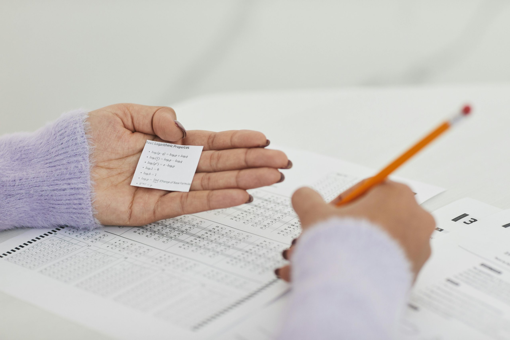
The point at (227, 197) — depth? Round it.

The point at (227, 197) appears at a camera distance of 60 cm.

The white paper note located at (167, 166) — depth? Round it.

The white paper note located at (167, 166) appears at a camera distance of 65 cm.

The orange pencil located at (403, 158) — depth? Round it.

The orange pencil located at (403, 158) appears at a camera distance of 51 cm.

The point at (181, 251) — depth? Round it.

The point at (181, 251) appears at a camera distance of 60 cm.

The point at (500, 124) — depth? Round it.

The point at (500, 124) appears at a camera distance of 86 cm.

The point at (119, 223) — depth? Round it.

The point at (119, 223) appears at a camera distance of 64 cm.

